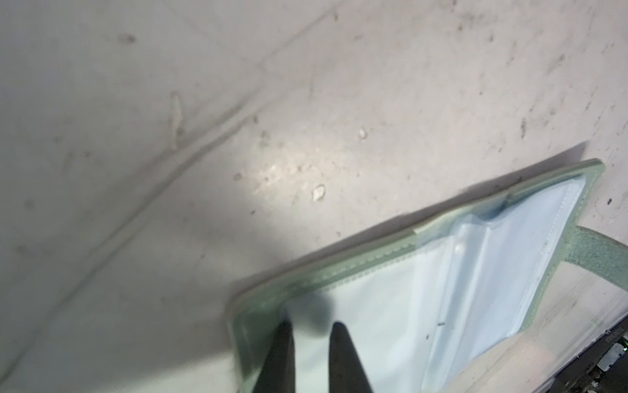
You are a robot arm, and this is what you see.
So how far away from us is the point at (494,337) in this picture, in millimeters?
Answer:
183 millimeters
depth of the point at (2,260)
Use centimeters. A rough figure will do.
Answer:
6 centimeters
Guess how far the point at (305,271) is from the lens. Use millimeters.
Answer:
90 millimeters
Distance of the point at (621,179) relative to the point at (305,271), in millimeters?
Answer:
185 millimeters
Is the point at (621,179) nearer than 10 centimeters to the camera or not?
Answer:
no
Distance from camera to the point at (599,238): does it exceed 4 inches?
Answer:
yes
